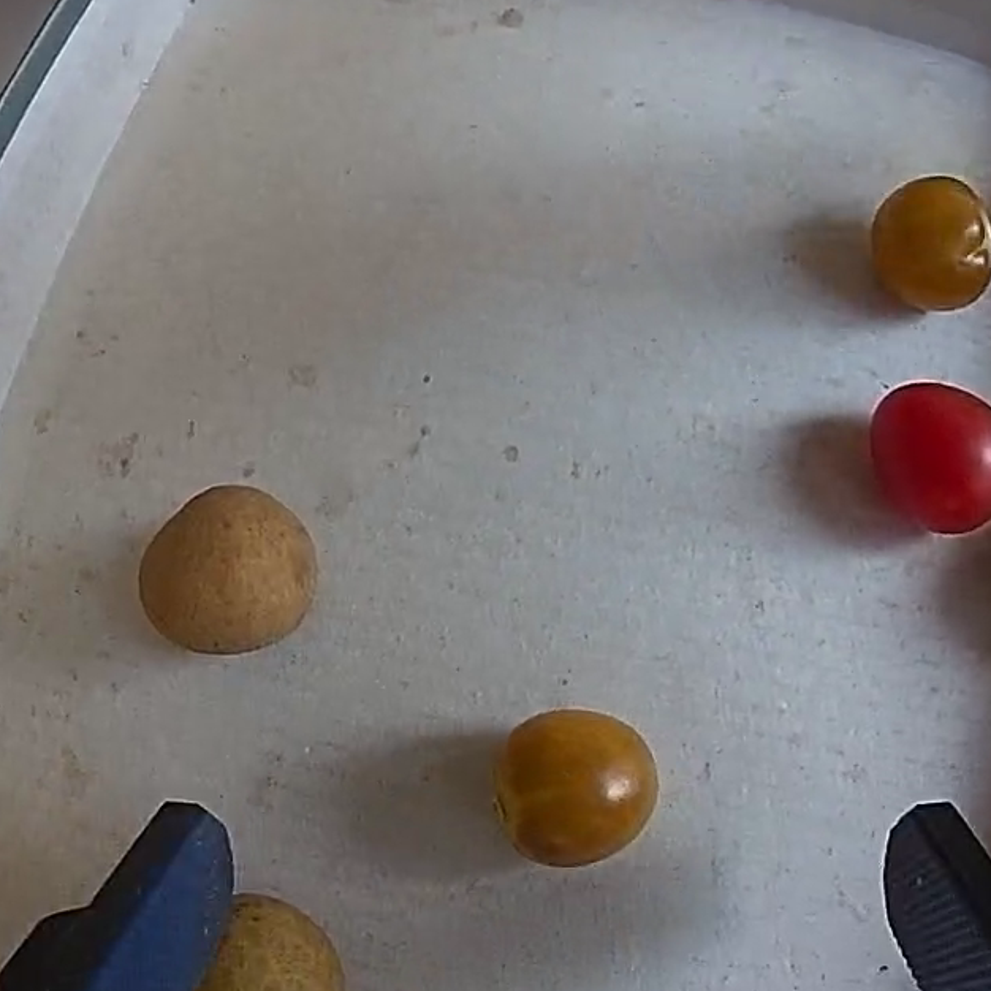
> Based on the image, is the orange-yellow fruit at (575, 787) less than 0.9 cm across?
No
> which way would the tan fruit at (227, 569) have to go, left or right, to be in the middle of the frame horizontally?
Right
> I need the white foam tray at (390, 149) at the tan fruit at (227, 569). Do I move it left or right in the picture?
Left
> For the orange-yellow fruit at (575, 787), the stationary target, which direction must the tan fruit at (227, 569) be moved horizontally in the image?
Right
